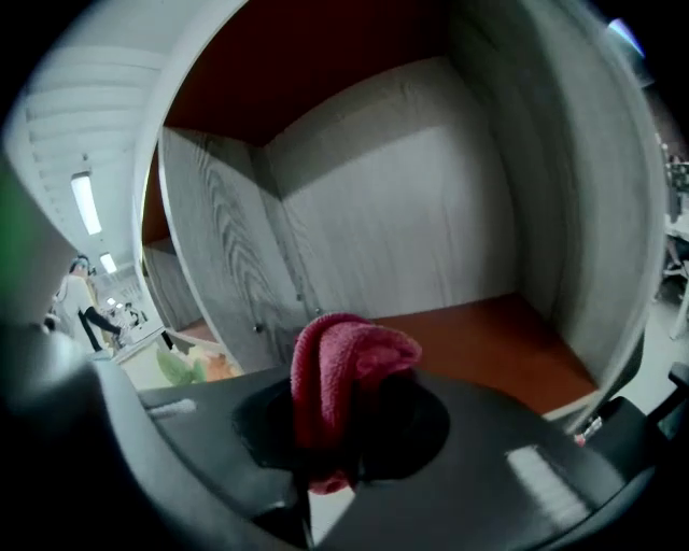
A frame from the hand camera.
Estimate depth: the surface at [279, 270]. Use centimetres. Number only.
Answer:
17.9
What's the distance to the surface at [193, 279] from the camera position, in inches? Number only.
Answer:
3.8
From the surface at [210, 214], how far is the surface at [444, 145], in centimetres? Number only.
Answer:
22.2
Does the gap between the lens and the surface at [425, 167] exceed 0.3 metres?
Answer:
nope
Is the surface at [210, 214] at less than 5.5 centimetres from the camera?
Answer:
nope
